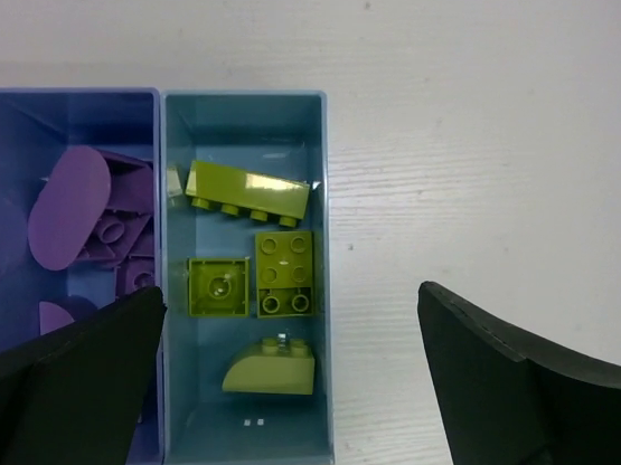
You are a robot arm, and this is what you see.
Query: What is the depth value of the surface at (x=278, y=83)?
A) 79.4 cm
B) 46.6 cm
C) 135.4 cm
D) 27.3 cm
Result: D
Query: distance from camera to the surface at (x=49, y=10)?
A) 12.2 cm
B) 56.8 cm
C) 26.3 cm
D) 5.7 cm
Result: C
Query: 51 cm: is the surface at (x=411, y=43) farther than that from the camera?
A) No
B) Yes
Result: A
